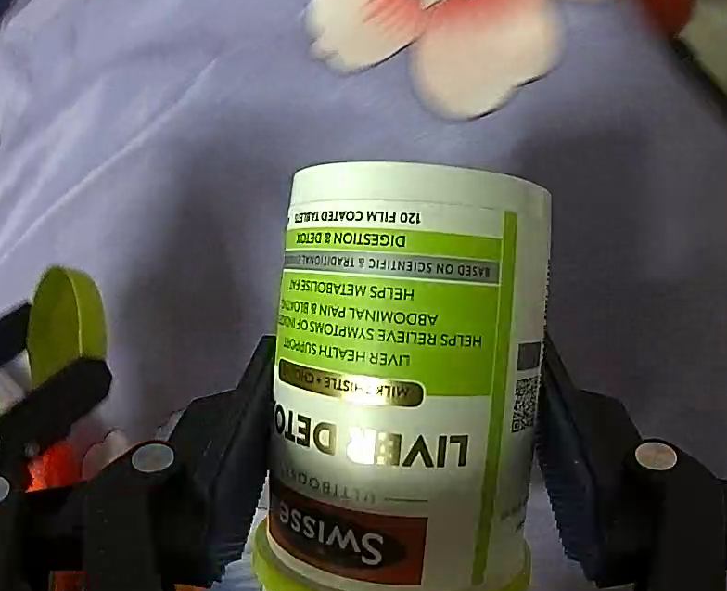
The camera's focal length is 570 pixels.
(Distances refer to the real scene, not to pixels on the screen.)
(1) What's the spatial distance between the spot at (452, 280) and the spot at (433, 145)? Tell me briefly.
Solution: Straight line: 5.1 inches.
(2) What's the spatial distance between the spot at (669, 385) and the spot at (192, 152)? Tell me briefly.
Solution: Straight line: 9.5 inches.
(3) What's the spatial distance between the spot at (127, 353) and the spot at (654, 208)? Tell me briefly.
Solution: Straight line: 9.9 inches.
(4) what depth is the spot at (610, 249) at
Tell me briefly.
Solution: Its depth is about 6.4 inches.
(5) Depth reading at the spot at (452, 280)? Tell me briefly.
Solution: Around 3.4 inches.
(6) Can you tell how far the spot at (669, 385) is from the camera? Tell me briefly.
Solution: The depth is 5.8 inches.
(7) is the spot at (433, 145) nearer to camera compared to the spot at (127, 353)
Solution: yes
